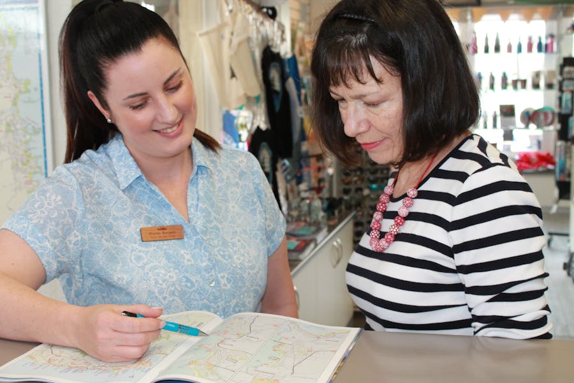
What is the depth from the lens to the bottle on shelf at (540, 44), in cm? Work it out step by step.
Edge pixels: (540, 36), (540, 52)
Real size across the view ~ 23.0 cm
Size in the image = 52 - 36 = 16 px
Focal length ~ 580 px
Depth = focal length * real size / size in the image = 580 * 23.0 / 16 = 833.8 cm
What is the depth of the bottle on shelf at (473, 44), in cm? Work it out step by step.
Edge pixels: (473, 31), (473, 54)
Real size across the view ~ 31.4 cm
Size in the image = 54 - 31 = 23 px
Depth = focal length * real size / size in the image = 580 * 31.4 / 23 = 791.8 cm
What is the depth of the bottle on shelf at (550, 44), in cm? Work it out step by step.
Edge pixels: (550, 33), (549, 53)
Real size across the view ~ 26.9 cm
Size in the image = sqrt((550 - 549)**2 + (53 - 33)**2) = 20 px
Depth = focal length * real size / size in the image = 580 * 26.9 / 20 = 780.1 cm
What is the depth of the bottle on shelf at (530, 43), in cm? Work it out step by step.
Edge pixels: (530, 35), (529, 52)
Real size across the view ~ 24.5 cm
Size in the image = sqrt((530 - 529)**2 + (52 - 35)**2) = 17 px
Depth = focal length * real size / size in the image = 580 * 24.5 / 17 = 835.9 cm
